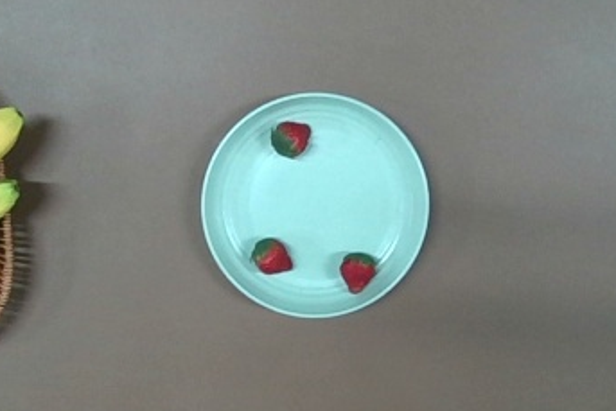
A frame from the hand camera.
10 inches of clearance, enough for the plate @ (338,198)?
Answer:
Yep.
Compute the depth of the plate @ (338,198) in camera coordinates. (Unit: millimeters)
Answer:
628
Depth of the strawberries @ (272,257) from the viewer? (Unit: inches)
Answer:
24.2
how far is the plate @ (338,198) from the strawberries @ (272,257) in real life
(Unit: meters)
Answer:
0.080
